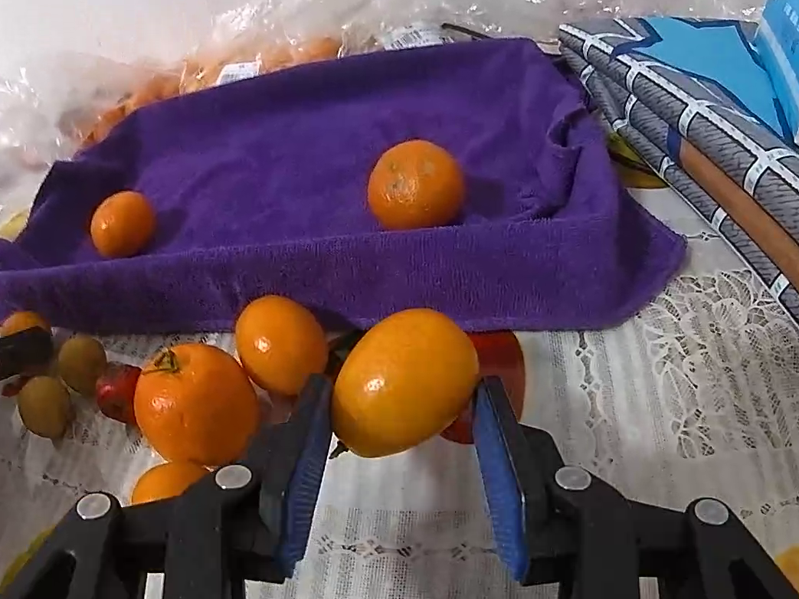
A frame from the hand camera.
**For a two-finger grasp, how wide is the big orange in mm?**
About 41 mm

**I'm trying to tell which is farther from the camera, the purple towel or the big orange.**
The purple towel

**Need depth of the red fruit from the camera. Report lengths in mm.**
About 152 mm

